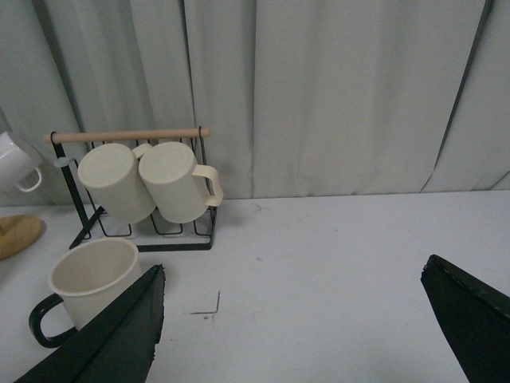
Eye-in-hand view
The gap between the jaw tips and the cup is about 376 millimetres.
